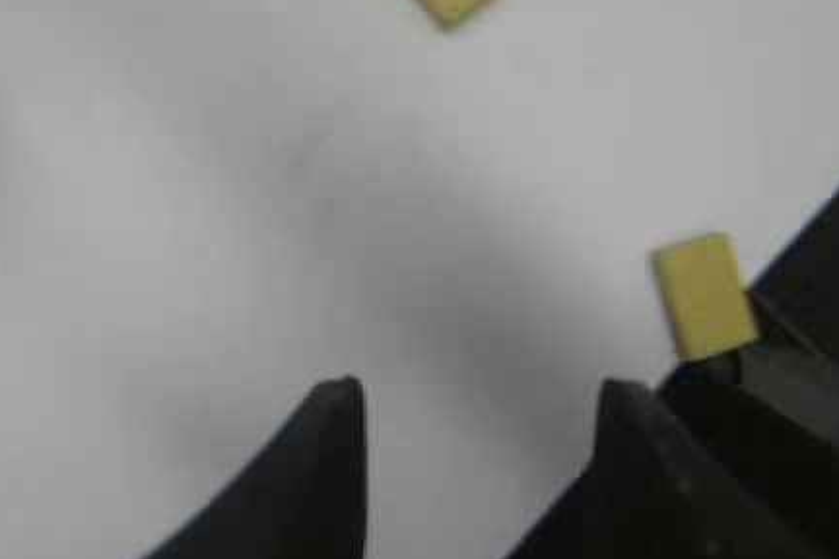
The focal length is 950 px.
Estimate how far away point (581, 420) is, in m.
0.272
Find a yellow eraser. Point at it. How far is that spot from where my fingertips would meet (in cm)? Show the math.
Where the fingertips would meet: pixel (476, 445), depth ≈ 12.0 cm
Yellow eraser: pixel (698, 272), depth ≈ 27.2 cm
Forward = object depth - fingertip depth = 27.2 - 12.0 = 15.2 cm
Right of the fingertips ≈ 6.6 cm
Down from the fingertips ≈ -0.9 cm
Straight-line distance = √(forward² + right² + down²) = √(15.2² + 6.6² + (-0.9)²) = 16.6 cm
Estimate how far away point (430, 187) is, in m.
0.274
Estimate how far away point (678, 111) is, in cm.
29.0
